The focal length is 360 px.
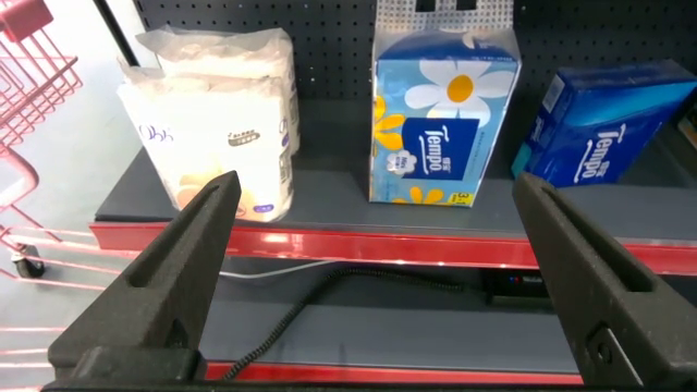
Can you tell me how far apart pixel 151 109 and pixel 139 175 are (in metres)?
0.195

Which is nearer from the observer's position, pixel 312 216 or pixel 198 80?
pixel 198 80

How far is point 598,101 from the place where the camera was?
0.393 meters

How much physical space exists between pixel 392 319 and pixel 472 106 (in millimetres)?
544

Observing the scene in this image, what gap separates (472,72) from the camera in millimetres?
335

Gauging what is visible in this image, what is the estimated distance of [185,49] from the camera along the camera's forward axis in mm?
421

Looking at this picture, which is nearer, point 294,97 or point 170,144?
point 170,144

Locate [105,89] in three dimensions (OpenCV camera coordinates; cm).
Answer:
(-103.7, -45.9, 152.5)

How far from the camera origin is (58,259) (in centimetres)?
94.4

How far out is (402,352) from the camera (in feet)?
2.395

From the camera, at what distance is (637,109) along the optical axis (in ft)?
1.346

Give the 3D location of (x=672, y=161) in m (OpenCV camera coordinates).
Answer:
(0.475, -0.054, 0.536)

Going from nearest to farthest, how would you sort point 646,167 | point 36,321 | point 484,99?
point 484,99 < point 646,167 < point 36,321

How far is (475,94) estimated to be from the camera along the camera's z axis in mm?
349

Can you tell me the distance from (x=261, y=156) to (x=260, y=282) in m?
0.521

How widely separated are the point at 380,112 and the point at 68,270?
38.08 inches

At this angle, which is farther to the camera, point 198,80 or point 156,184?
point 156,184

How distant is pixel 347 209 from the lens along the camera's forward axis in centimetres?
46.5

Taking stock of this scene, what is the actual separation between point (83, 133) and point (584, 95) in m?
1.619

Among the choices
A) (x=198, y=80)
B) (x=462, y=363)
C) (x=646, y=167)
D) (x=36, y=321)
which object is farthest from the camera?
(x=36, y=321)

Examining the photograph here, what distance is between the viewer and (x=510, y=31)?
0.348 m

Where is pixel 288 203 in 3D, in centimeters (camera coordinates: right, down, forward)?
(-7.8, 0.7, 45.8)

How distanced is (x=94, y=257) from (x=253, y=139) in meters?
0.847
